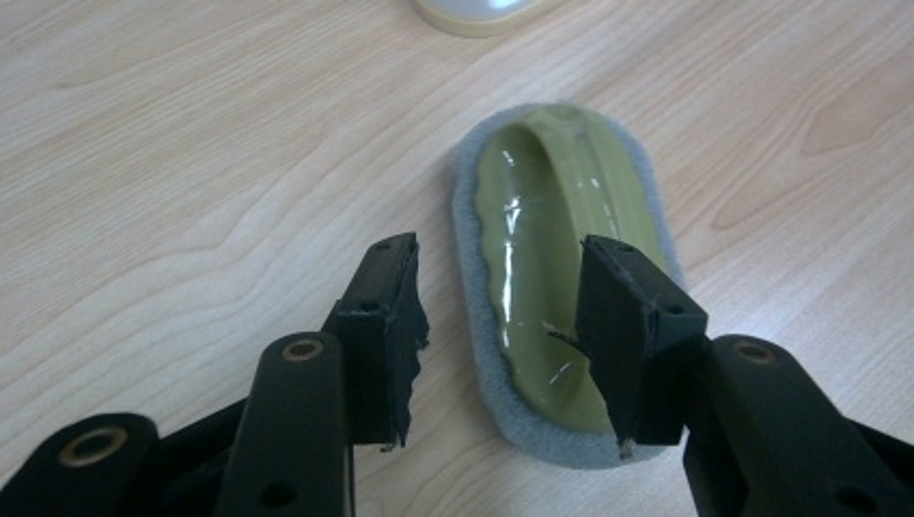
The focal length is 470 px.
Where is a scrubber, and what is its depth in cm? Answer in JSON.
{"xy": [542, 203], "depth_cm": 16.2}
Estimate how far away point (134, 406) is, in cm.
17.6
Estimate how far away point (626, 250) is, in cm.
9.6
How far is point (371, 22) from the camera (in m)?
0.227
